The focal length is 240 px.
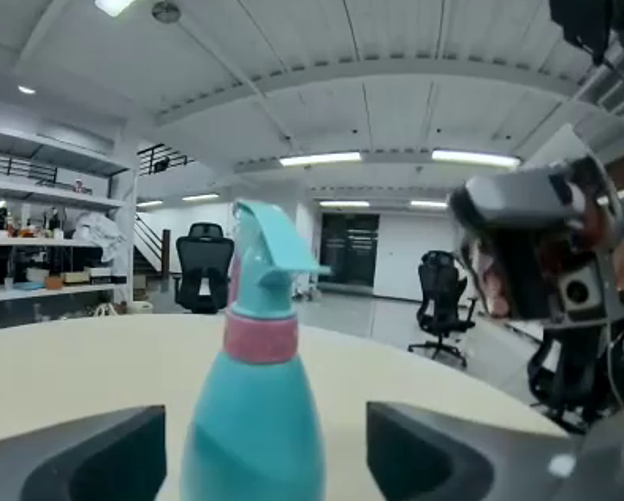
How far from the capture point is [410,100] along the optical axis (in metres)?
2.566

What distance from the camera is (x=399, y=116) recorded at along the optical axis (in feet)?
9.574

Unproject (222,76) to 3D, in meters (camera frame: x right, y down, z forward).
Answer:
(-0.866, -1.904, 2.221)

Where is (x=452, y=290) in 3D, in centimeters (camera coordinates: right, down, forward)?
(136.9, 35.2, 220.7)

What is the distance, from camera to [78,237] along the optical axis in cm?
157.7

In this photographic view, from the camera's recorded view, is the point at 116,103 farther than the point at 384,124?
No

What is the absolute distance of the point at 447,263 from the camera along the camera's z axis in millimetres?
2270

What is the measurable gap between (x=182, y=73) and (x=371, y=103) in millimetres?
2111

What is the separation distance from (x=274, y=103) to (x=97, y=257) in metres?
2.646

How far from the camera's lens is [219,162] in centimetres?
421.6

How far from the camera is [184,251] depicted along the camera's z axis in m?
1.878

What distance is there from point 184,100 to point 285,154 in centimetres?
202.3

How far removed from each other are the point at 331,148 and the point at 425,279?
259.2 cm

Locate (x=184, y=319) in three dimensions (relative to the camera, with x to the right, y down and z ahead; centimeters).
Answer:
(-32.8, 17.5, 54.1)

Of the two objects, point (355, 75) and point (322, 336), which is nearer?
point (322, 336)

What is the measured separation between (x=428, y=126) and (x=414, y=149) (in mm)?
727

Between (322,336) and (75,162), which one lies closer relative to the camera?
(322,336)

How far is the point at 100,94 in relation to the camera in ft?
6.288

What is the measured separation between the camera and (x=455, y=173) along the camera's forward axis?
14.073 feet

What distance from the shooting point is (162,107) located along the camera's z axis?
2.551 metres

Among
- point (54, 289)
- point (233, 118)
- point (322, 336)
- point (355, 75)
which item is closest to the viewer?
point (322, 336)

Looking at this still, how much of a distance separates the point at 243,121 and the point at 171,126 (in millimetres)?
968

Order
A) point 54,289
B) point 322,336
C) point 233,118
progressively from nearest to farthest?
point 322,336 < point 54,289 < point 233,118
